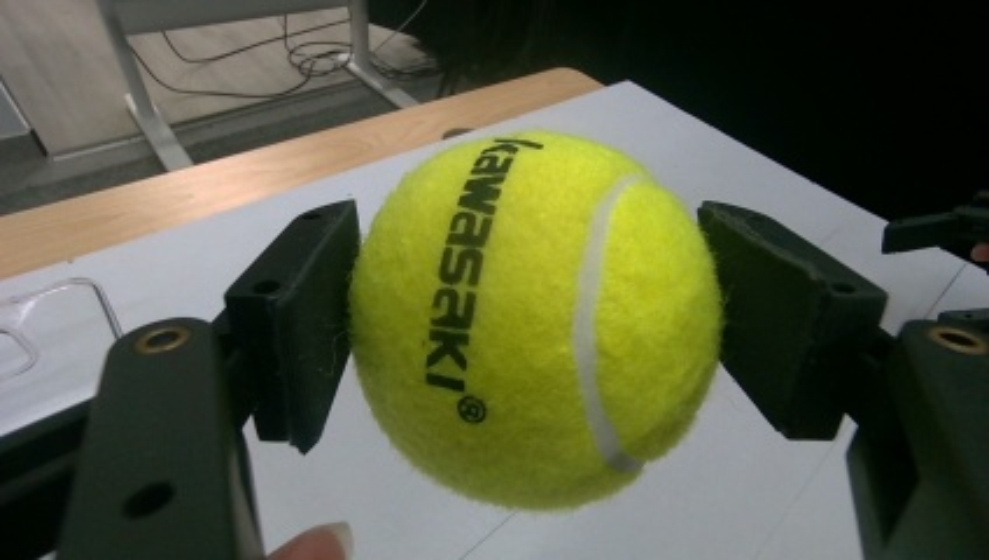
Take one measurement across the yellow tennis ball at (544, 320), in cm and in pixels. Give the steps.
True size ~ 6.6 cm
Edges: (353, 320), (721, 320)
Size in pixels = 721 - 353 = 368 px
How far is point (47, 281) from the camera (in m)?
0.315
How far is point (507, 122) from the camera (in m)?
0.529
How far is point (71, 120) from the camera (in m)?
1.573
